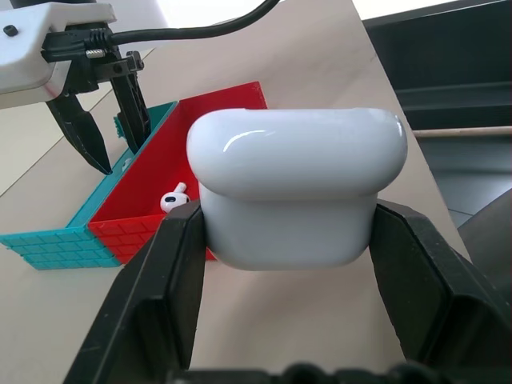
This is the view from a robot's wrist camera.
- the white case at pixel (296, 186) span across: 0.046 m
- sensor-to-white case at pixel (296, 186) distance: 0.073 m
